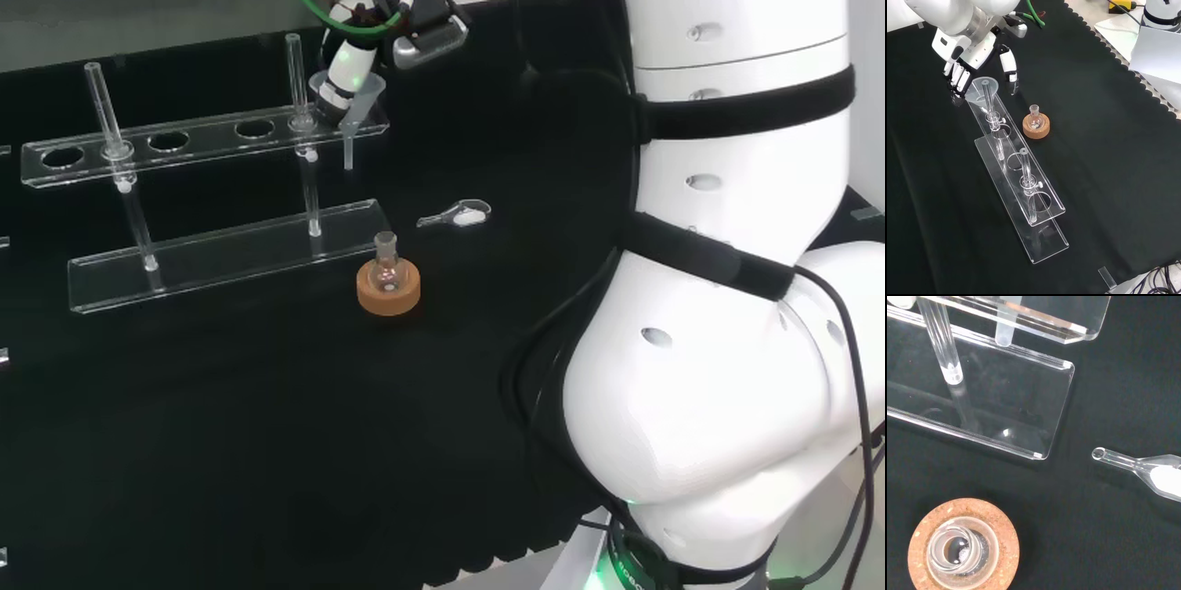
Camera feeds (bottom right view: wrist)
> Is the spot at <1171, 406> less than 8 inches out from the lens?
no
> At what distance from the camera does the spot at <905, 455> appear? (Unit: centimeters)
It's roughly 31.2 centimeters from the lens.
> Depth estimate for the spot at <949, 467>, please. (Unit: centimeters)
It's 31.1 centimeters away.
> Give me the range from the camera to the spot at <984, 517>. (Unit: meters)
0.278 meters from the camera.
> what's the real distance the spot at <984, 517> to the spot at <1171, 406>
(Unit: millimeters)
Around 195 millimeters.
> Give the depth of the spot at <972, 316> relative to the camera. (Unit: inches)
The camera is 13.9 inches from the spot at <972, 316>.
